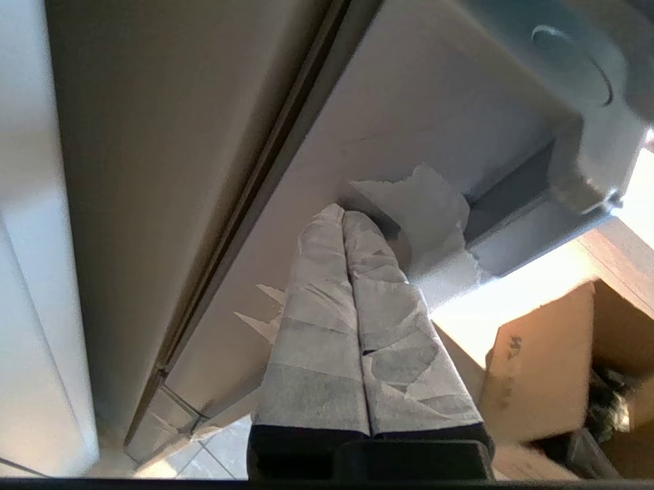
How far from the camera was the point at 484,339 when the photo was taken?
59.36 inches

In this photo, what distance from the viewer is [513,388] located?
126.6cm

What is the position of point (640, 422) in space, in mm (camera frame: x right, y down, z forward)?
(929, 528, 1347)

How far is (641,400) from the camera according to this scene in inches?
54.16

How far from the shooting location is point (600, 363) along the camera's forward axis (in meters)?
1.43

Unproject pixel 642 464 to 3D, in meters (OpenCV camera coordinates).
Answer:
(0.851, 0.596, 1.228)

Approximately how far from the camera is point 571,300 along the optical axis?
1.21m

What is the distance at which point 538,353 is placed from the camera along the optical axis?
48.91 inches

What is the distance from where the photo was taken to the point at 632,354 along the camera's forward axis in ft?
4.45

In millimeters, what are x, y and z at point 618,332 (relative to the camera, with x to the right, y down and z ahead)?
(833, 251, 1301)

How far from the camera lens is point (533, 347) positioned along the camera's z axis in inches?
50.42

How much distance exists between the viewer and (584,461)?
41.39 inches
